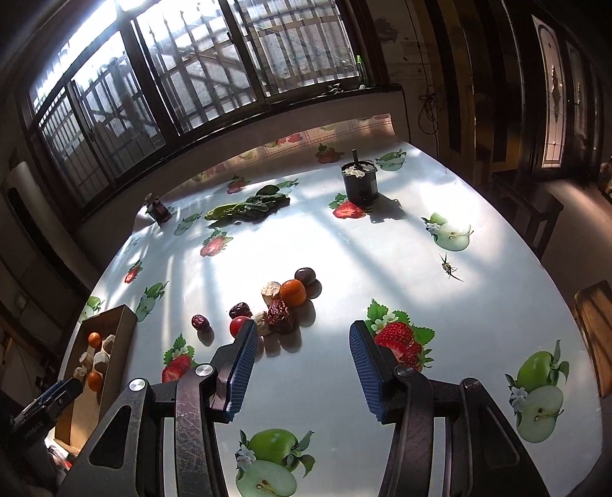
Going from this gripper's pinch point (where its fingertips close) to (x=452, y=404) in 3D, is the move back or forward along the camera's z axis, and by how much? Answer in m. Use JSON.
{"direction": "back", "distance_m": 0.072}

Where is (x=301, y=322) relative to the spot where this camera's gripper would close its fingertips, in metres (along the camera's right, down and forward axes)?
(-0.002, 0.031, 0.134)

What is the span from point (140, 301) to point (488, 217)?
2.010 feet

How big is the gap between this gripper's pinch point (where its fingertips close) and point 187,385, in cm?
7.5

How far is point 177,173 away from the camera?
1.212m

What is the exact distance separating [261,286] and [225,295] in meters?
0.059

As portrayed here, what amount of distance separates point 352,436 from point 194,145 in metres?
1.434

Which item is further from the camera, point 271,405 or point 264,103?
point 264,103

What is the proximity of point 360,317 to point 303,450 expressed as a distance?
0.495 feet

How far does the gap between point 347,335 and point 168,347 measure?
9.95 inches

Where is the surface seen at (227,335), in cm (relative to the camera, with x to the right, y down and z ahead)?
(-9.5, 9.0, 27.8)

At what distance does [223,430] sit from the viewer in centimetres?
18.9

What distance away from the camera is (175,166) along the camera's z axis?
1.183 meters

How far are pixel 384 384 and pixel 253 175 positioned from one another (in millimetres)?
652

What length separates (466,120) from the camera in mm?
821

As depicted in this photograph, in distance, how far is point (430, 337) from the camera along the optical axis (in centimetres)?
20.2

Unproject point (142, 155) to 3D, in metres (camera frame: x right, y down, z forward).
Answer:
(-1.151, -0.784, 1.262)

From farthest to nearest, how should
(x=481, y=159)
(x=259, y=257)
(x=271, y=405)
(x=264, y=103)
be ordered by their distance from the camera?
(x=264, y=103) → (x=481, y=159) → (x=259, y=257) → (x=271, y=405)

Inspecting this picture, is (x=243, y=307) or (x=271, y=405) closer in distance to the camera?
(x=271, y=405)

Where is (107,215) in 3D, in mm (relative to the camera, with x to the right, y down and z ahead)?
(-1498, -377, 1312)

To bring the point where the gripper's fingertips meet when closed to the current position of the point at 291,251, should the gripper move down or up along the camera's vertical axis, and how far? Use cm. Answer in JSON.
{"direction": "up", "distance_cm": 5.6}

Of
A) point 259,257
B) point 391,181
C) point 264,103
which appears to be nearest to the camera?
point 259,257

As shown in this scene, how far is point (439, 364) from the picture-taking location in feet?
0.592

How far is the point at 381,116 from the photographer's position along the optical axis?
51.8 cm

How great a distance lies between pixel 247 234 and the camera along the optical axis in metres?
0.428

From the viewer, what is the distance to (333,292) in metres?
0.281

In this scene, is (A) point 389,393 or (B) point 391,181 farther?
(B) point 391,181
